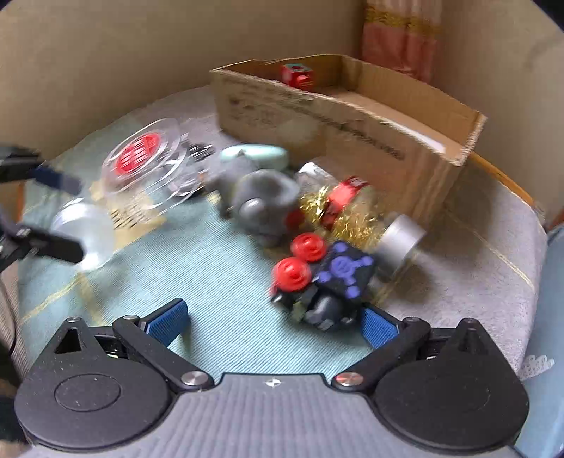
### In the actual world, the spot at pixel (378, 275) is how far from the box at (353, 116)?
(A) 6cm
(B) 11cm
(B)

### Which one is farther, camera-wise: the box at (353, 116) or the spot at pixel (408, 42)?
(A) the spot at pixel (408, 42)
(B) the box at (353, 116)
(A)

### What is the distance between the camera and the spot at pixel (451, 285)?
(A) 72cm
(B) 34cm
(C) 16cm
(C)

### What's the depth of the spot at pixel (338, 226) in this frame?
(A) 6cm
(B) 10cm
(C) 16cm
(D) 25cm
(C)

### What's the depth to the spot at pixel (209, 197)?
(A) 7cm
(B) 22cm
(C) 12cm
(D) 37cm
(B)

